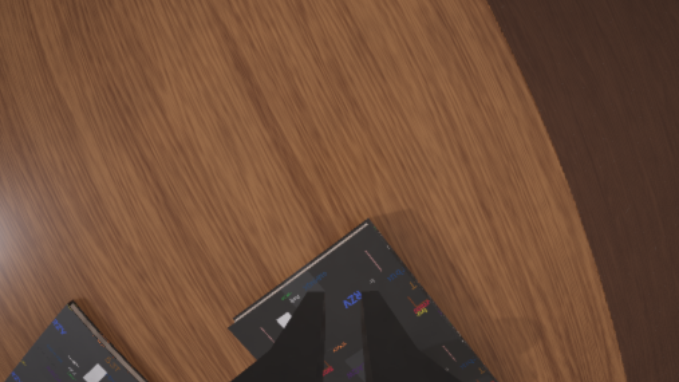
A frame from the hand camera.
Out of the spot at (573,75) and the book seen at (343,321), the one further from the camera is the spot at (573,75).
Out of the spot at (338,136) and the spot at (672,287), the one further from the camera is the spot at (672,287).
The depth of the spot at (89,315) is 31 cm.
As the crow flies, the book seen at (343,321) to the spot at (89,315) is 21 cm.
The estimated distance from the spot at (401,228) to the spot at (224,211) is 12 cm.
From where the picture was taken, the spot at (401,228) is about 30 cm away.
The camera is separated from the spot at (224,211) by 30 cm.
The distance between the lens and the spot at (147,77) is 28 cm.
